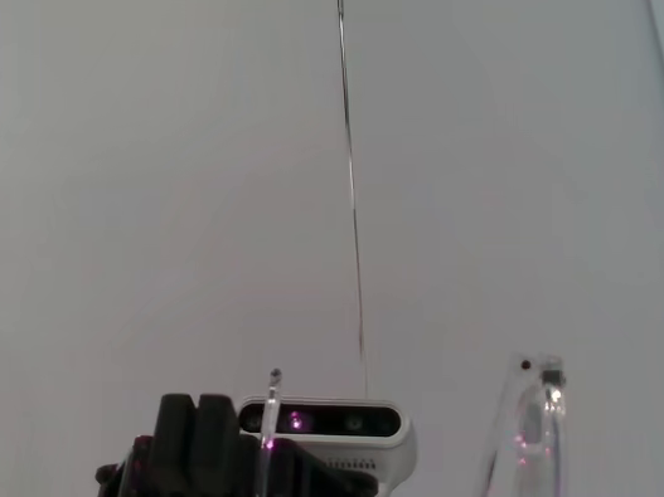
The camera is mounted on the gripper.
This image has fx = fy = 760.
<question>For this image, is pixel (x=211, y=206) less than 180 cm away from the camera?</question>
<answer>Yep.</answer>
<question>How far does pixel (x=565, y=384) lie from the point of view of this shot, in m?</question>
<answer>0.775 m.</answer>
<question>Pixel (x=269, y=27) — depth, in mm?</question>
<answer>885 mm.</answer>
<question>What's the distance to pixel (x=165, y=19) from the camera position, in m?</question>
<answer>0.886 m.</answer>
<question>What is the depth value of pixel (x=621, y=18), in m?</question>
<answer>0.897 m.</answer>
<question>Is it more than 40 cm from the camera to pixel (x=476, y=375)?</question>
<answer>Yep.</answer>
